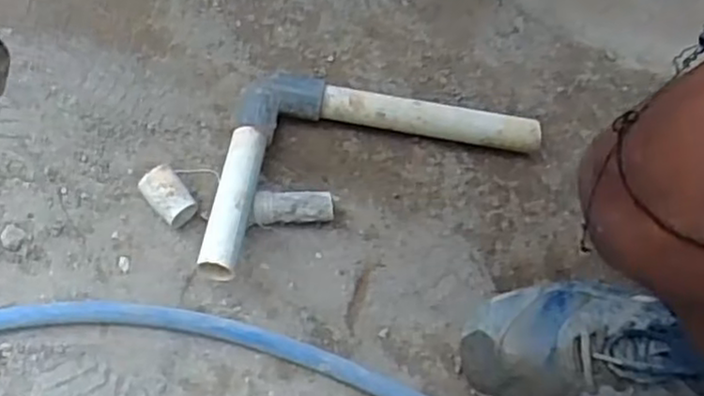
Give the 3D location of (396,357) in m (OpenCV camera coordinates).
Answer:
(0.036, 0.135, 0.616)

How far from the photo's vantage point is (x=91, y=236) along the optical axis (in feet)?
2.010

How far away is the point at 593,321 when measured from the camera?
58.2cm

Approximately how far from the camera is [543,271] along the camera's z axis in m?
0.652

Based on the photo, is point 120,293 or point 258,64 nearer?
point 120,293

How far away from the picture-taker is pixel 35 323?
56.4 cm

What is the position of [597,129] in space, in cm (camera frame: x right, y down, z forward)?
(23.3, -6.8, 70.7)

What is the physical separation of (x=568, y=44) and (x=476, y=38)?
0.093 metres

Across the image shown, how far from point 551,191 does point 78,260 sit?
436mm

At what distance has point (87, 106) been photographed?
656 mm

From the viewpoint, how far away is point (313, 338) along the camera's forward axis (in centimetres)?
61.1

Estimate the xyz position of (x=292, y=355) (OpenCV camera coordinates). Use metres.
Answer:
(-0.051, 0.131, 0.595)

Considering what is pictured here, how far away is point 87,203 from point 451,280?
0.337m

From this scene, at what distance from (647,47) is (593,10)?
64 millimetres

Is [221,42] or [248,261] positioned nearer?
[248,261]

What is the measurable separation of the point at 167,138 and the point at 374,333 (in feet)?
0.867

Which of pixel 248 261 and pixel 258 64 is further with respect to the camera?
pixel 258 64

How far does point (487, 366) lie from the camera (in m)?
0.570

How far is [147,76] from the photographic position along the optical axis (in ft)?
2.220

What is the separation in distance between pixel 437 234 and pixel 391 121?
11.1cm

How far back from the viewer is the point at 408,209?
66.1 cm
